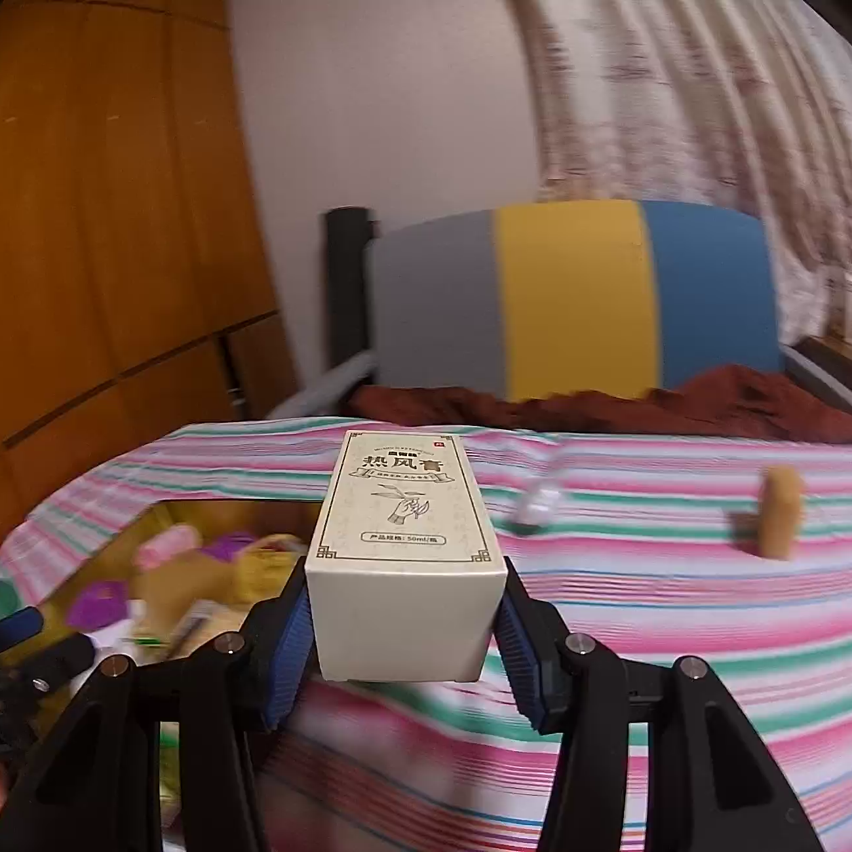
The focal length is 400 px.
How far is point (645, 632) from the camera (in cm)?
20.2
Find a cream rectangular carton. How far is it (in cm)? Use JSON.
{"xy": [406, 572], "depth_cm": 9.6}
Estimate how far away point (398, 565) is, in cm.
9.9
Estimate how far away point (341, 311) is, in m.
1.193
